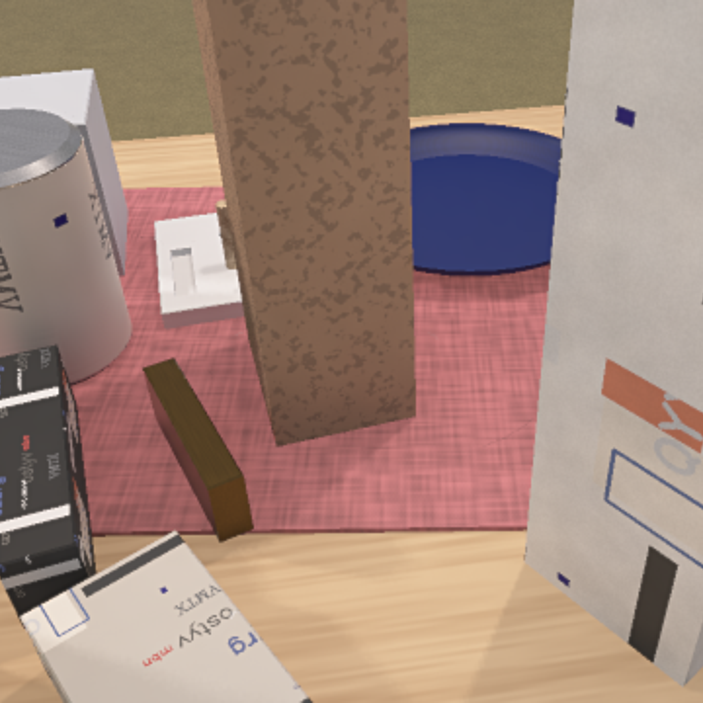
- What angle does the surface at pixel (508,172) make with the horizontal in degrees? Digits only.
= 0
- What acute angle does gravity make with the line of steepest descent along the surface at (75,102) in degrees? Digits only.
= 90
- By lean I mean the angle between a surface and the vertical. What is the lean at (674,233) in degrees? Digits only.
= 0
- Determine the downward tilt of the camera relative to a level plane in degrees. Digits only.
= 38
